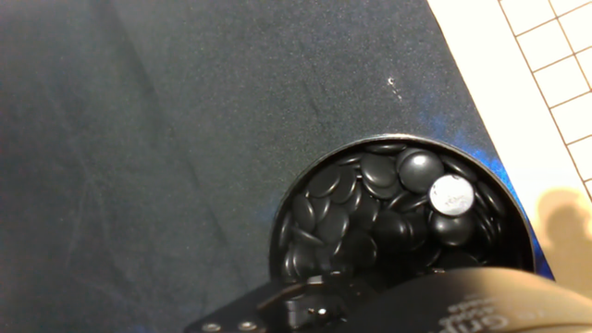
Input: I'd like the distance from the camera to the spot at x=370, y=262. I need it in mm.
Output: about 221mm
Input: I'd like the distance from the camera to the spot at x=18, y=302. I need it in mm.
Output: about 307mm
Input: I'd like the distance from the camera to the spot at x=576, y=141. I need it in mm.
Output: about 237mm
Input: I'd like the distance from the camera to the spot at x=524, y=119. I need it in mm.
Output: about 241mm
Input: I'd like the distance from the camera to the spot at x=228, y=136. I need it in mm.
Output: about 273mm
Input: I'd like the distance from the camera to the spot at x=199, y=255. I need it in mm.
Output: about 280mm
